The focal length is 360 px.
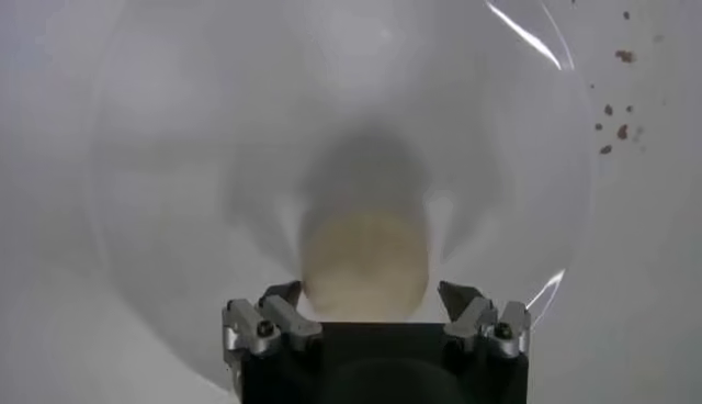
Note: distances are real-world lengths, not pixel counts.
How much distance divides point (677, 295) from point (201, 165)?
362mm

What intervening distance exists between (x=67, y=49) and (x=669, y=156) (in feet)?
1.389

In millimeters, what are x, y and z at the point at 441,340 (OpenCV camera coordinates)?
(37, 58, 151)

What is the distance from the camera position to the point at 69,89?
223 millimetres

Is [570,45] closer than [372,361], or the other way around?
[372,361]

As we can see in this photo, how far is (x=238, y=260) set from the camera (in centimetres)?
23.4

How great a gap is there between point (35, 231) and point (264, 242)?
14.3 centimetres

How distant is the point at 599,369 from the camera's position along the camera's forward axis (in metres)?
0.271

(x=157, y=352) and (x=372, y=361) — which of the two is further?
(x=157, y=352)

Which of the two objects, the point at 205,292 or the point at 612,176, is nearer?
the point at 205,292

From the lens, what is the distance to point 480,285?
254mm

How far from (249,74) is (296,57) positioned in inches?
1.25

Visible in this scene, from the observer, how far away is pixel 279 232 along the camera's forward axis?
236 millimetres

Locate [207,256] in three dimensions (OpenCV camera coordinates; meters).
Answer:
(-0.095, 0.034, 0.231)

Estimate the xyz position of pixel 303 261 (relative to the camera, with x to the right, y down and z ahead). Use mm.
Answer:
(-34, 38, 235)

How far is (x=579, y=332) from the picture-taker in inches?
10.48

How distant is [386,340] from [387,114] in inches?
5.81

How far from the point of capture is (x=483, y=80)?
24.4 centimetres

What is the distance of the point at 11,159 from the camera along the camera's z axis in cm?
22.2

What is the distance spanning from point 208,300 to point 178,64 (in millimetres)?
148

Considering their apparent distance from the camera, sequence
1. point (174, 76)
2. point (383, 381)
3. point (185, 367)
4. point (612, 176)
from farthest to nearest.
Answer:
point (612, 176) → point (185, 367) → point (174, 76) → point (383, 381)

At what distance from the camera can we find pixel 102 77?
0.738 ft

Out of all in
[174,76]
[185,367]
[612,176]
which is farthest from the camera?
[612,176]
